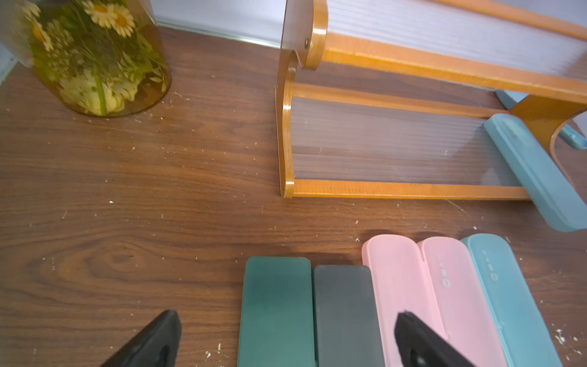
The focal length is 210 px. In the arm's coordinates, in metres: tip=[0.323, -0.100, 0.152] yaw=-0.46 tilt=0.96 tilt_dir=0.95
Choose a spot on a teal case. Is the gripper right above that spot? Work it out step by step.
Teal case: pixel (276, 342)
Spot straight below the gripper: (267, 313)
Gap right in the picture ~ 0.010 m
Gap up in the picture ~ -0.022 m
Picture right, in the arm's axes = (cos(yaw), sin(yaw)) = (cos(-0.46), sin(-0.46)) = (0.896, -0.444)
Picture up, in the arm's axes = (-sin(yaw), cos(yaw)) = (0.444, 0.896)
Move = gap right * picture right + gap up * picture up = 0.010 * (0.896, -0.444) + (-0.022) * (0.444, 0.896) = (-0.001, -0.024) m
Target = tip + move = (0.323, -0.100) + (-0.001, -0.024) = (0.322, -0.124) m
Length of the move = sqrt((-0.001)**2 + (-0.024)**2) = 0.024 m
Lined up (within 0.02 m)? 0.024 >= 0.02, so no
